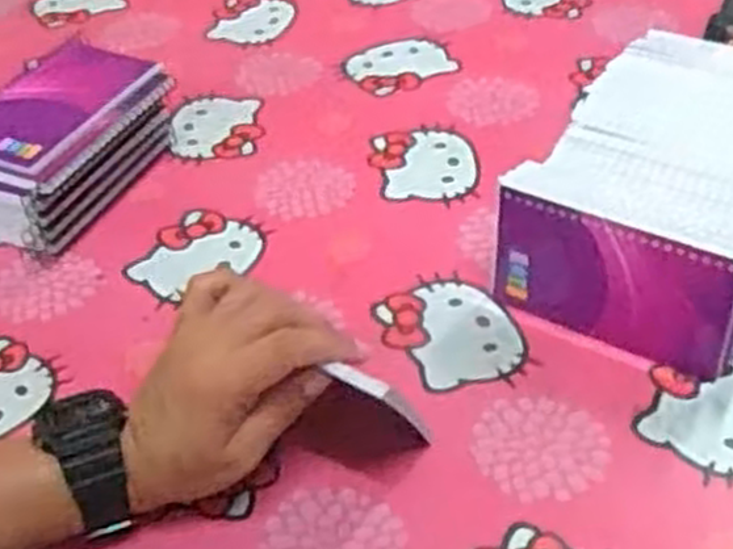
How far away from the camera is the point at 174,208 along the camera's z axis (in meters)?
0.683

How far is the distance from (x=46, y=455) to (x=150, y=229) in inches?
8.92

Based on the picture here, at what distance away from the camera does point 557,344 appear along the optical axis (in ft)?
1.858

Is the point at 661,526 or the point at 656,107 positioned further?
the point at 656,107

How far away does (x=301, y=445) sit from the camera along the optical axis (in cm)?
53.1

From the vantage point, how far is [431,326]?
58.5cm

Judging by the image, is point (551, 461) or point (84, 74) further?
point (84, 74)

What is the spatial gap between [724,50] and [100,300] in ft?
1.339

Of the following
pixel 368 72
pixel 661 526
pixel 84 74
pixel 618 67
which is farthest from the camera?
pixel 368 72

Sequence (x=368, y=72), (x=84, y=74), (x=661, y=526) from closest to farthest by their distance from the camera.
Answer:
(x=661, y=526) → (x=84, y=74) → (x=368, y=72)

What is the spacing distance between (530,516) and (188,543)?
0.162 metres

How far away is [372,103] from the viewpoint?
0.757 m

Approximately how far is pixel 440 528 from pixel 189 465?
121 millimetres

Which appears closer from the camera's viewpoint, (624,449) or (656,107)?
(624,449)

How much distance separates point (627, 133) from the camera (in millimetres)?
571

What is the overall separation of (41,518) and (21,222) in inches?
9.19

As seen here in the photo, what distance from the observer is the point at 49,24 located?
2.925 ft

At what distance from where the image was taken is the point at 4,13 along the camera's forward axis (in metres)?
0.884

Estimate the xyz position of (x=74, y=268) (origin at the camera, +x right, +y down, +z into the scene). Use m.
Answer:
(-0.182, -0.004, 0.646)

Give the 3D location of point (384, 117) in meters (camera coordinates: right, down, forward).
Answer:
(0.013, -0.113, 0.740)

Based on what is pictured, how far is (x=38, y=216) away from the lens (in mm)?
631

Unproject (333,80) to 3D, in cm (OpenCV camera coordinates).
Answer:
(-2.6, -14.8, 78.4)

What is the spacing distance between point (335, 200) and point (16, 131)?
0.684 ft
